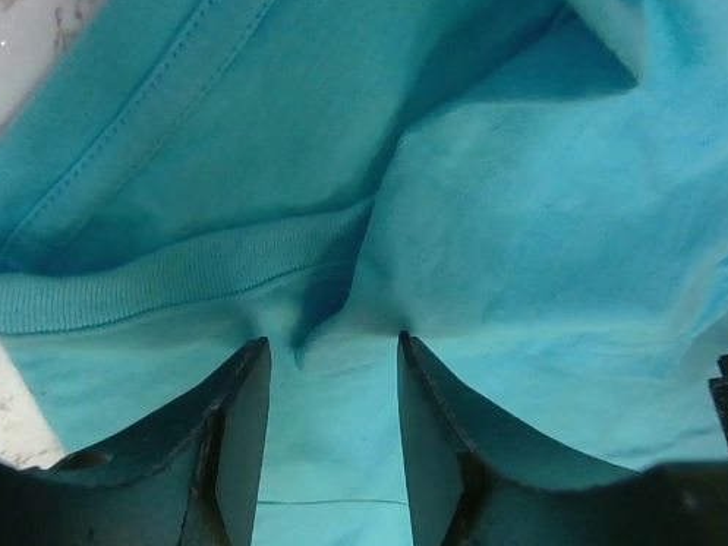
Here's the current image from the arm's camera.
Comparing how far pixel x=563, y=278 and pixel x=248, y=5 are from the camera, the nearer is pixel x=248, y=5.
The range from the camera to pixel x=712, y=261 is 18.8 cm.
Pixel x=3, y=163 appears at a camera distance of 9.9 cm.
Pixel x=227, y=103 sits 10.8 cm from the camera.
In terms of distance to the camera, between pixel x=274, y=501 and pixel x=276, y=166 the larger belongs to pixel x=274, y=501.
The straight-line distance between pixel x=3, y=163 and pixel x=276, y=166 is 5.1 cm.
